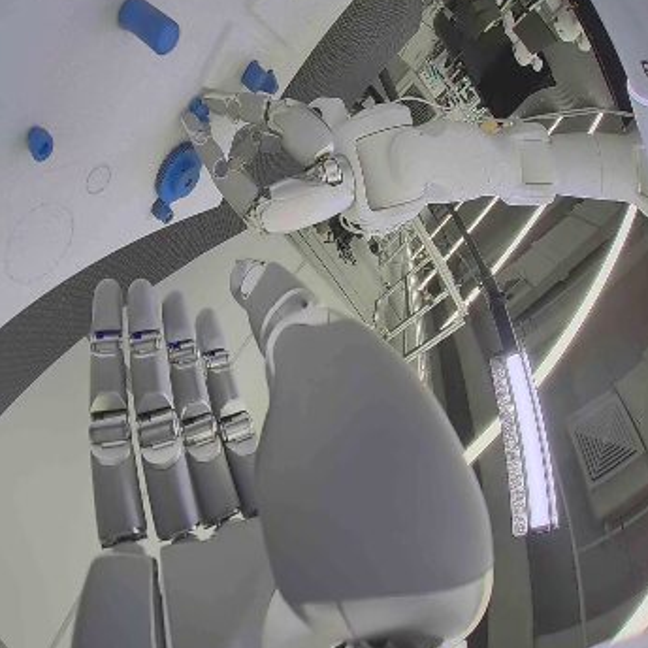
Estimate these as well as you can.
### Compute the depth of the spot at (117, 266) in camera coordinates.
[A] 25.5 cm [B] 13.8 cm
[A]

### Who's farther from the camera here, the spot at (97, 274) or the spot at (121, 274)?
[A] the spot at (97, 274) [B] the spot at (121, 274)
[B]

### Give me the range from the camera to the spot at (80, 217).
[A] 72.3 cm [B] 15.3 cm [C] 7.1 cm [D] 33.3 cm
[B]

